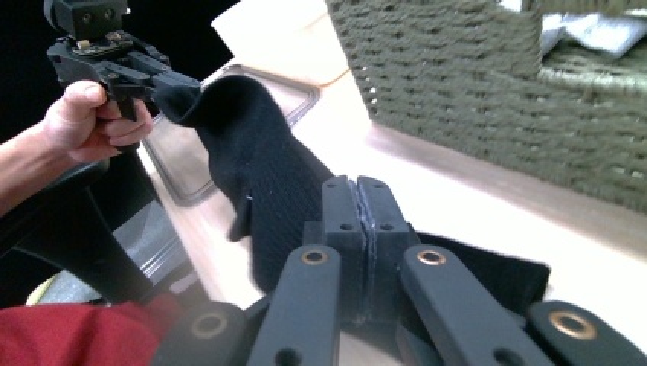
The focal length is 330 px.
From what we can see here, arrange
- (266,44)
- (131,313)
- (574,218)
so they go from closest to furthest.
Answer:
(574,218)
(131,313)
(266,44)

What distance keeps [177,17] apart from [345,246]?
138.7 centimetres

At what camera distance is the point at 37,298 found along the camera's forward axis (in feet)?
4.943

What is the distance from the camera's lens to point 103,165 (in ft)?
1.401

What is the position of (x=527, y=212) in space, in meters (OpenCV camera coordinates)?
(0.116, 0.018, 0.188)

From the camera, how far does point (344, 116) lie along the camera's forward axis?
0.333 m

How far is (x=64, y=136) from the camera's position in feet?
1.005

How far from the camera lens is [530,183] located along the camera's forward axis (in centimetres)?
19.8

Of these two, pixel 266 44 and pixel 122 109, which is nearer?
pixel 122 109

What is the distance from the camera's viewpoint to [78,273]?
1.595 feet

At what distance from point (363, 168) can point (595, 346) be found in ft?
0.739

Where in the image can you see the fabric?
(266, 166)

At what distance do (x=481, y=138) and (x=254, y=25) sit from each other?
485 millimetres

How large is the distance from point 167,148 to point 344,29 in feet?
1.076

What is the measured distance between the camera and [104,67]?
0.891 feet

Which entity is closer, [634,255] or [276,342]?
[276,342]

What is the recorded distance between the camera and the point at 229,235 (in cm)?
27.9

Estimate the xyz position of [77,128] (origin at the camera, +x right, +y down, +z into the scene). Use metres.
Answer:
(-0.224, -0.048, 0.300)
